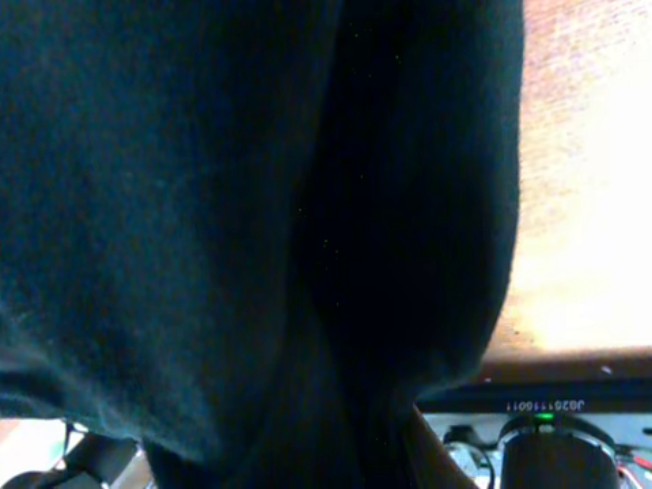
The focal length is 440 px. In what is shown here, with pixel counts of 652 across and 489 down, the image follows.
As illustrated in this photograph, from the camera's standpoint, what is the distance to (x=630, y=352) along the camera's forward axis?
0.238m

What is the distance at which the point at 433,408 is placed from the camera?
29.7 centimetres

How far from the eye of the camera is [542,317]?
24.9cm

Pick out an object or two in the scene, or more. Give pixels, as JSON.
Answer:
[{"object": "black cloth", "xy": [186, 204]}]

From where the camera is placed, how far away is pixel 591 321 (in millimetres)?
237

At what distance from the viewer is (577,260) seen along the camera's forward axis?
0.221 meters

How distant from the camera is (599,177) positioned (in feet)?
0.640

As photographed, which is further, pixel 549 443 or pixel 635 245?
pixel 549 443

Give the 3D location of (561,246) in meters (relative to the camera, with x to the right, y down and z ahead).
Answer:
(0.121, 0.001, 0.221)

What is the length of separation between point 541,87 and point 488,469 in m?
0.249

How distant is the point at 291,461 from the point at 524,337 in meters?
0.237

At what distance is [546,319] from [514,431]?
0.074 meters

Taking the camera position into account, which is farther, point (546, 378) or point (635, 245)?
point (546, 378)

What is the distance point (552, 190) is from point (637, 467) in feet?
0.551

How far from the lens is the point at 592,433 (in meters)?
0.237

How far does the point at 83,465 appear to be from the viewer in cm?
49.6

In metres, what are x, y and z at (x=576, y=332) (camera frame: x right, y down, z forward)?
(0.143, 0.050, 0.245)

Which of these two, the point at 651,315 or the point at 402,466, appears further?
the point at 651,315
